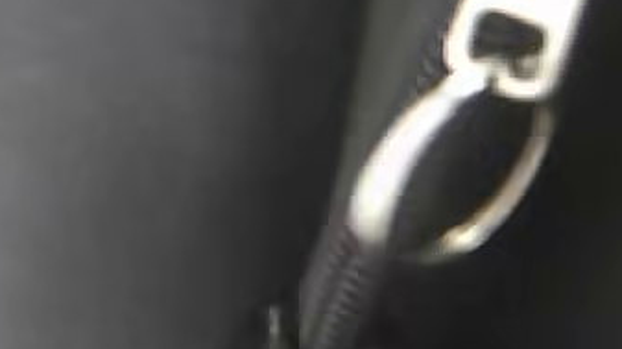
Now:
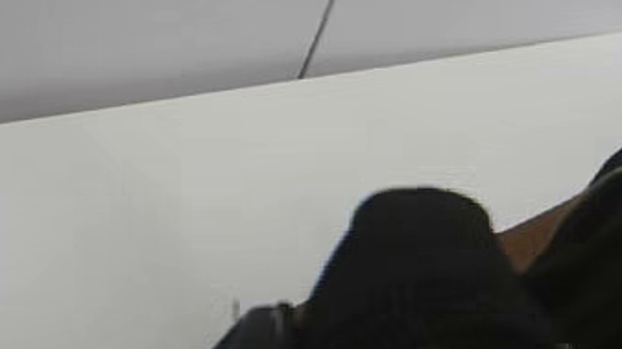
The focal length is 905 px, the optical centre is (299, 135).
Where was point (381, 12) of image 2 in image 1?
out of view
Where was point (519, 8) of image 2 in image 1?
out of view
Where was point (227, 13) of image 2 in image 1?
out of view
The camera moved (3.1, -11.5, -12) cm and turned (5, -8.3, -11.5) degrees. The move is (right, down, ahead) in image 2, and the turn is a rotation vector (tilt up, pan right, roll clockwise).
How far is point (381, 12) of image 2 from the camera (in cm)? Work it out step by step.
In image 1: out of view, so can't triangulate
Estimated depth ≈ 61.0 cm
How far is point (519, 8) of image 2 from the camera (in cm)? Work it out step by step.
In image 1: out of view, so can't triangulate
Estimated depth ≈ 70.2 cm
